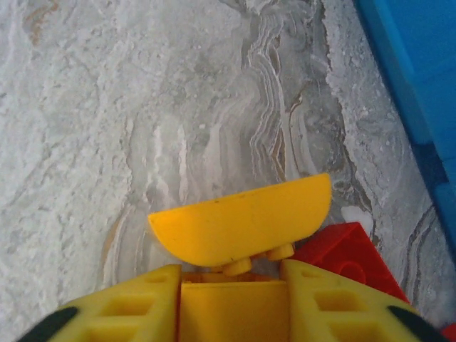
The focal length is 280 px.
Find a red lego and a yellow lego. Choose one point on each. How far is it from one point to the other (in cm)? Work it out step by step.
Red lego: pixel (342, 257), depth ≈ 10.7 cm
Yellow lego: pixel (242, 224), depth ≈ 7.7 cm
Gap in the image plane ≈ 4.4 cm
Depth gap = 10.7 − 7.7 = 3.0 cm
Total distance = √(gap in the image plane² + depth gap²) = √(4.4² + 3.0²) = 5.3 cm
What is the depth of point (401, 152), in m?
0.16
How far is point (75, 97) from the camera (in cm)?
10.9
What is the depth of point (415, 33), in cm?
13.7
